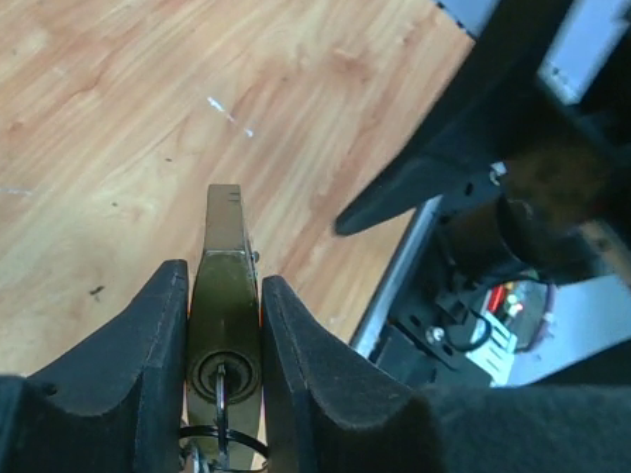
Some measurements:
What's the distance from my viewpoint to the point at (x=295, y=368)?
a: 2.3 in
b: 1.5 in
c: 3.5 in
c
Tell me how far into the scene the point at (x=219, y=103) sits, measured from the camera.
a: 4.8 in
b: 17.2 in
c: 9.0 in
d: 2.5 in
b
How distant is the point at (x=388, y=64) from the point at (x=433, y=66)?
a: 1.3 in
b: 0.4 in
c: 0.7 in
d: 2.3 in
d
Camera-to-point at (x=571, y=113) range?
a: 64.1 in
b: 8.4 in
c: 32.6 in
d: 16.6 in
b
